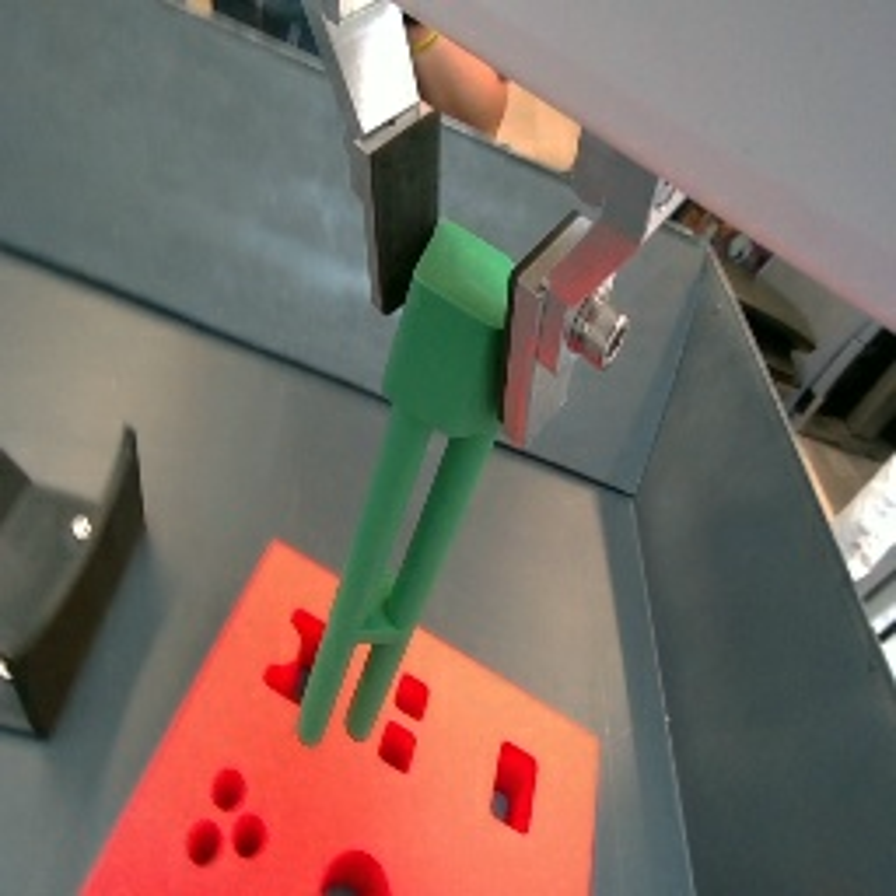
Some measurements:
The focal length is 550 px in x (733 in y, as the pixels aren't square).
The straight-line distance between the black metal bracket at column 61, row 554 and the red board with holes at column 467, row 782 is 0.279 m.
